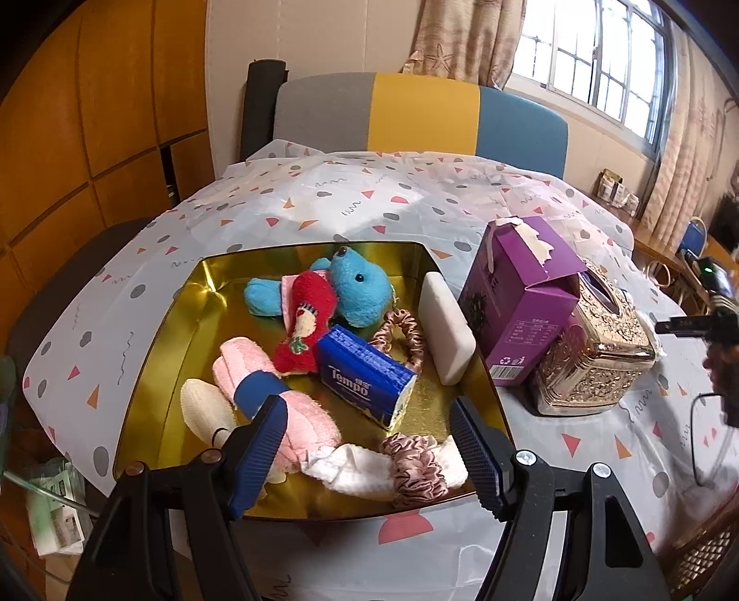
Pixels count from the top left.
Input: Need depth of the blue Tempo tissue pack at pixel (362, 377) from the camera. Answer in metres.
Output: Depth: 0.193 metres.
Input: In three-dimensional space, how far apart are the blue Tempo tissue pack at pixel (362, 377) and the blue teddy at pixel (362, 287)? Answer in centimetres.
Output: Around 9.9 centimetres, point to point.
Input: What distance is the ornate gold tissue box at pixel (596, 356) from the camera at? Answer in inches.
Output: Roughly 6.7 inches.
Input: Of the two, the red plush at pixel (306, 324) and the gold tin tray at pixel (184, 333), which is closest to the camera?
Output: The red plush, I think.
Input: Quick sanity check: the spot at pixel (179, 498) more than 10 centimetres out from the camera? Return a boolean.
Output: False
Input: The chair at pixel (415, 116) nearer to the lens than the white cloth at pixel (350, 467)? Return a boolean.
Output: False
